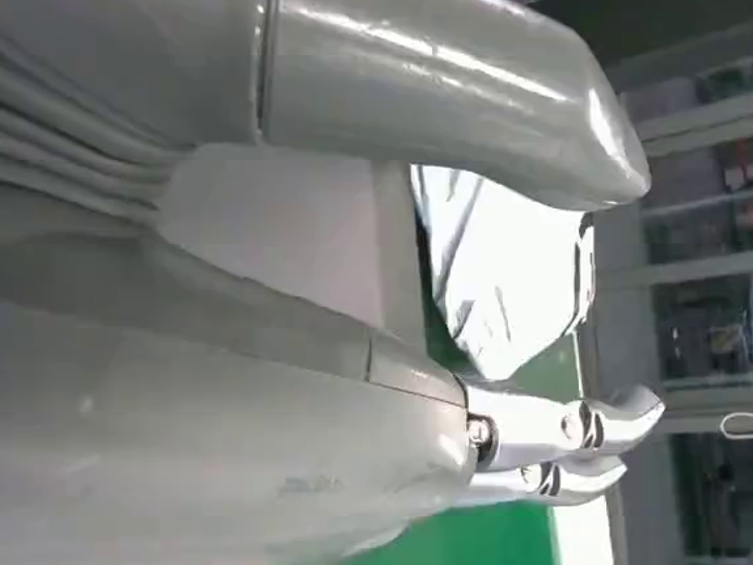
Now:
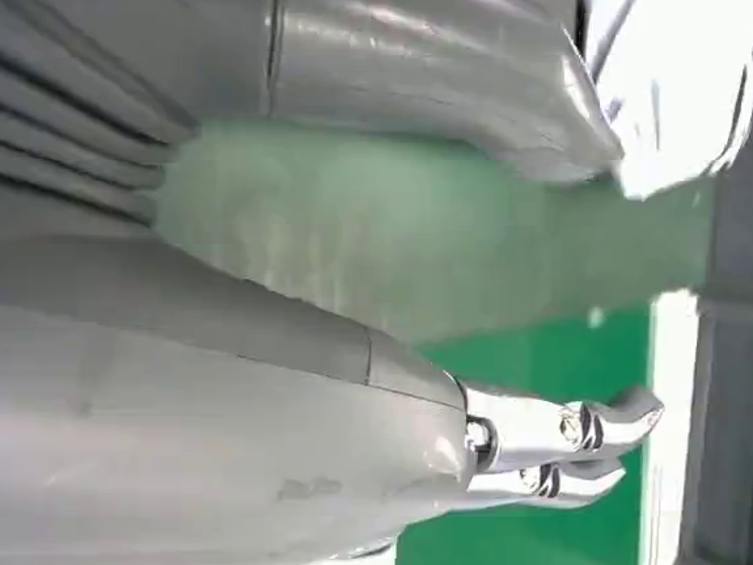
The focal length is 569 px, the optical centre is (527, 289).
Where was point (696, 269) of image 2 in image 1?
hidden
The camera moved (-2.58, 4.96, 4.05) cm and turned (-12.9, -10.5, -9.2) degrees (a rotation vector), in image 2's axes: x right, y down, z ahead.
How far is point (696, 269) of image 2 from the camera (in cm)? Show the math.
In image 1: hidden, so can't triangulate
Depth ≈ 77.2 cm
